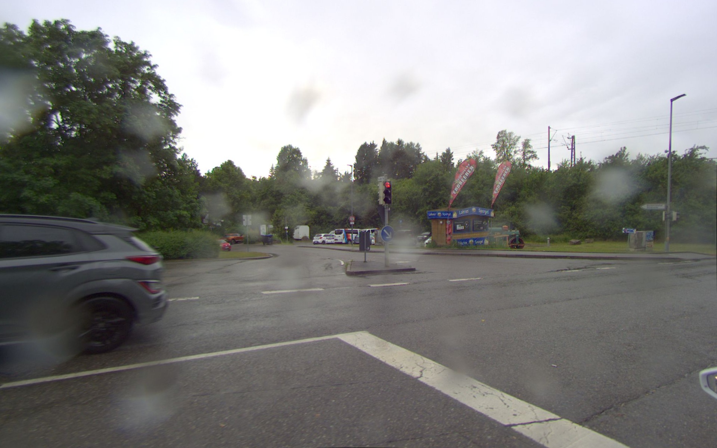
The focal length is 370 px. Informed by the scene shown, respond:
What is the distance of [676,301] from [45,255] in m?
10.9

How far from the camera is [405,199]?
198 ft

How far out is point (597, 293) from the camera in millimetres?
8523

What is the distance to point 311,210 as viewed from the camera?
74.0m

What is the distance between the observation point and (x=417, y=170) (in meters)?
68.6

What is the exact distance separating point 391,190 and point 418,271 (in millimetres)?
63004

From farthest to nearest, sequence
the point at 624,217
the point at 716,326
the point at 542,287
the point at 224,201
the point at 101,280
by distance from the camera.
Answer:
the point at 224,201
the point at 624,217
the point at 542,287
the point at 716,326
the point at 101,280

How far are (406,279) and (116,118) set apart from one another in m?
18.1

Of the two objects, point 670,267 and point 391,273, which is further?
point 670,267

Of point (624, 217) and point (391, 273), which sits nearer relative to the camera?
point (391, 273)

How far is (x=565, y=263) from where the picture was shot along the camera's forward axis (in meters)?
15.7

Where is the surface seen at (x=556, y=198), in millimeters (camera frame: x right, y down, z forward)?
(24229, -3423, 45519)

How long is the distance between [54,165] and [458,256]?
69.3ft

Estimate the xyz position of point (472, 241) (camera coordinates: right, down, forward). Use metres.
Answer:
(7.45, 0.94, 24.55)

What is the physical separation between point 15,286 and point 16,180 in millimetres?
18849

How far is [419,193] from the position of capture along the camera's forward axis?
61.0 m

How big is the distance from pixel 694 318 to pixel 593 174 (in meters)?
47.7

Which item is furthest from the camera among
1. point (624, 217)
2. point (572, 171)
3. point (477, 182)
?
point (477, 182)

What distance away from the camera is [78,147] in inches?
834

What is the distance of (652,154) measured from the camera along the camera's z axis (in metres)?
46.5

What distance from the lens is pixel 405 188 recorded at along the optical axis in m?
61.4

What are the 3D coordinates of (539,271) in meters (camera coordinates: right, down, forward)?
(6.15, 1.50, 12.74)

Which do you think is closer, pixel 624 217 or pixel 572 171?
pixel 624 217
